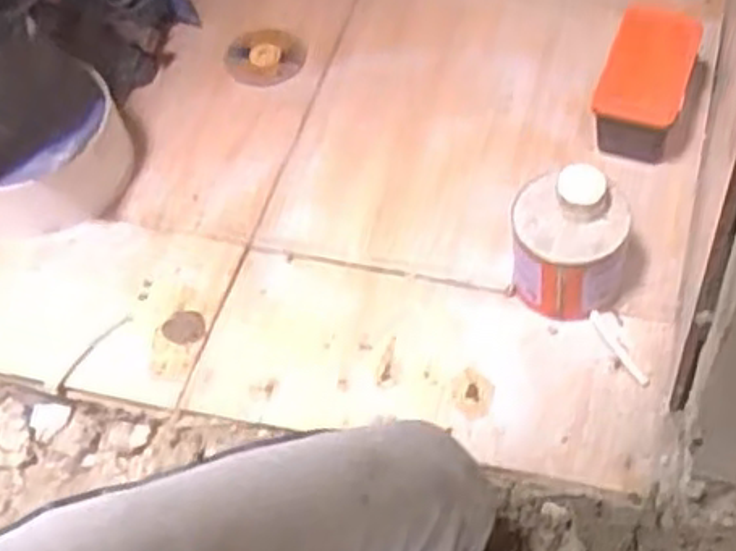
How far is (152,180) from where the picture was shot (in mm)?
1056

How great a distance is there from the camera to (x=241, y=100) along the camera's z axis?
108.6cm

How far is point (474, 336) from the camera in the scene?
86.6cm

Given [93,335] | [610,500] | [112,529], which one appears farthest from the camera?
[93,335]

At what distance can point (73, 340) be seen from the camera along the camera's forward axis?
0.930 metres

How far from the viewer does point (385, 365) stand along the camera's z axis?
0.862 meters

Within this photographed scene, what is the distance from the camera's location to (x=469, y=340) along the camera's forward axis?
86.4 centimetres

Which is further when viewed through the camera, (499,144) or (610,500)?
(499,144)

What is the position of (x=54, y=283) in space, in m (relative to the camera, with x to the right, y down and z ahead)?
(-0.283, 0.010, 0.969)

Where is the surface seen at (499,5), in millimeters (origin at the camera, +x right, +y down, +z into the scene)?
(154, -311, 1150)

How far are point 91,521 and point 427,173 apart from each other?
0.537 metres

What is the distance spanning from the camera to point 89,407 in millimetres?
917

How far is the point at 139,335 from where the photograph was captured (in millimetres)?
925

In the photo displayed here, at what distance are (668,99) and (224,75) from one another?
487 mm

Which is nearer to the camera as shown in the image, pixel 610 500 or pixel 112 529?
pixel 112 529

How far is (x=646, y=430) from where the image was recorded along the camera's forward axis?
0.797m

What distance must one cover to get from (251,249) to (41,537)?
44.3 cm

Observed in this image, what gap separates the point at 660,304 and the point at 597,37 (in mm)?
360

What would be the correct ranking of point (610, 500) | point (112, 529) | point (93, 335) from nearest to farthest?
1. point (112, 529)
2. point (610, 500)
3. point (93, 335)

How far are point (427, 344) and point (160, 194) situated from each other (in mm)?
335

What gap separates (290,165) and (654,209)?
37.2 centimetres

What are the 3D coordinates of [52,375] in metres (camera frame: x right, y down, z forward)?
(-0.269, 0.089, 0.912)
